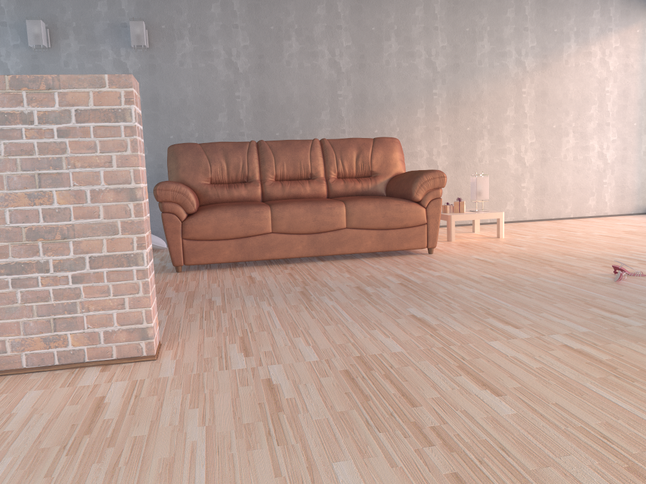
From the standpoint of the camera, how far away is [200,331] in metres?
2.49

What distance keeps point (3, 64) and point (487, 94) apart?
4.85 meters

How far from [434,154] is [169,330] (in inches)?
168

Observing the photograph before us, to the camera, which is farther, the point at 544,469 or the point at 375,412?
the point at 375,412

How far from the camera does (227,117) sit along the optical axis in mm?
5611

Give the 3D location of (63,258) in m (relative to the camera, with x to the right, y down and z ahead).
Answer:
(-0.94, 0.06, 2.02)

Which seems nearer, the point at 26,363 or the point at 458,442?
the point at 458,442

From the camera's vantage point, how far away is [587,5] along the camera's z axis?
6.25 meters

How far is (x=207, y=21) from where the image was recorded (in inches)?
215

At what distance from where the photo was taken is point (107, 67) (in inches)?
210

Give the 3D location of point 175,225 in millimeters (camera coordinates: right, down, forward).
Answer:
(-1037, -113, 3938)

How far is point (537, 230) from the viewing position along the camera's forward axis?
18.2ft

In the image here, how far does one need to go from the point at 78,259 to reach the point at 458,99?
4.95 meters

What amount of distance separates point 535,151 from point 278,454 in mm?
5766

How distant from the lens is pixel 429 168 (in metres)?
6.10

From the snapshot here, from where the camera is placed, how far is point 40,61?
5.21m

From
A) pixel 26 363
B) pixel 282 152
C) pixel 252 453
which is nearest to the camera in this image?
pixel 252 453

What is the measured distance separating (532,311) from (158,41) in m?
4.42

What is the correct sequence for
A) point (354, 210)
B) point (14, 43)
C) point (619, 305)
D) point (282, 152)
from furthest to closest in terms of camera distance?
point (14, 43)
point (282, 152)
point (354, 210)
point (619, 305)

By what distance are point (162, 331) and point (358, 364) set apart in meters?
1.00

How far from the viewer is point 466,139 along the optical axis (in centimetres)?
615

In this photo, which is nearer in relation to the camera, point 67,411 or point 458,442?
point 458,442

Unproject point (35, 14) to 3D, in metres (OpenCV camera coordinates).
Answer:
(-2.66, -2.10, 5.16)
